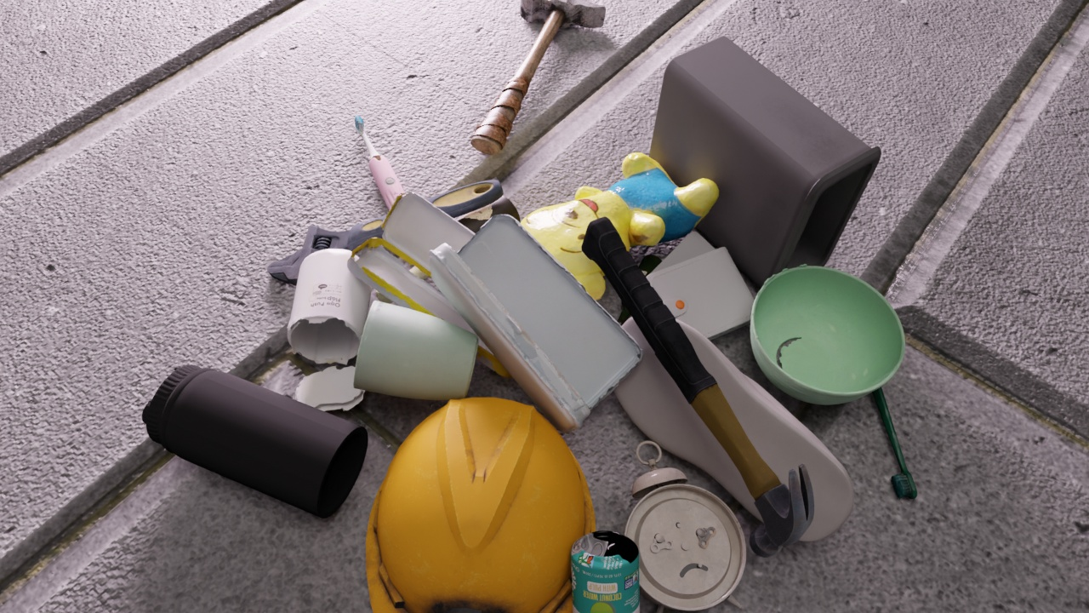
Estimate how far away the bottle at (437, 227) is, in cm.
86.1
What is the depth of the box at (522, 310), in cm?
73.6
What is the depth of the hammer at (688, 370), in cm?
68.9
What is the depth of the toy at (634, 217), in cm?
86.2
